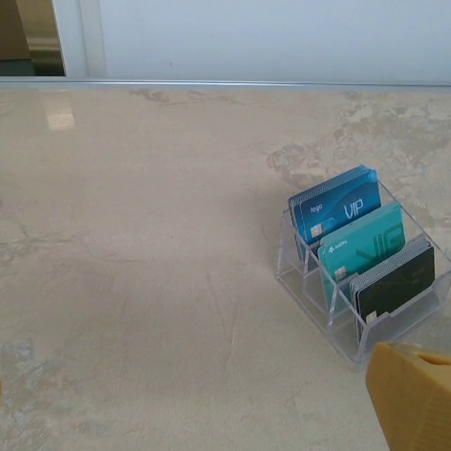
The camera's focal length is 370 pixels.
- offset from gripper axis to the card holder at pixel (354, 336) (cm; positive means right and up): [12.8, -11.8]
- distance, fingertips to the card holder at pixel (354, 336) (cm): 22.3
